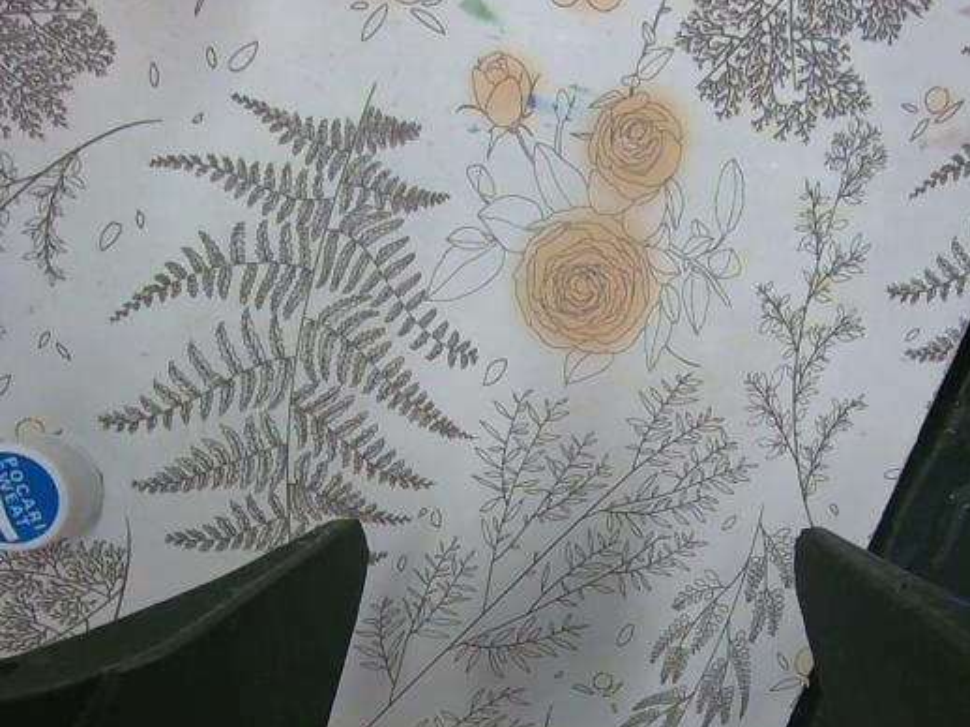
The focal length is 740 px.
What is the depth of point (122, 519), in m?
0.207
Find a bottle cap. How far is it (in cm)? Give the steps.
Location: (51, 488)
Edges: (51, 437), (51, 542)
Apparent size = 542 - 437 = 105 px
True size ≈ 2.8 cm
Depth = focal length * true size / apparent size = 740 * 2.8 / 105 = 19.7 cm
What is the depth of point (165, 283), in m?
0.199
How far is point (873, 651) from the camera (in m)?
0.110
